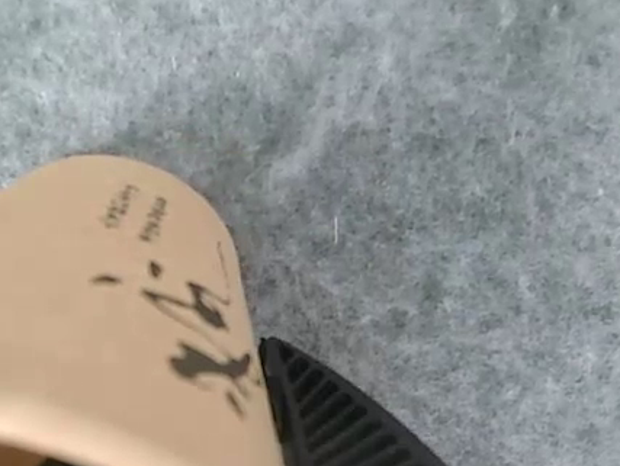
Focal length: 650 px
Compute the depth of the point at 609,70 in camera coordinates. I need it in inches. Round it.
6
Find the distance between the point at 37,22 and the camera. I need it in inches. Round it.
5
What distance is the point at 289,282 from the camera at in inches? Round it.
6
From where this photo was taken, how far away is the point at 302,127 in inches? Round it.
5
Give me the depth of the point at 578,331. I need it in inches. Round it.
6
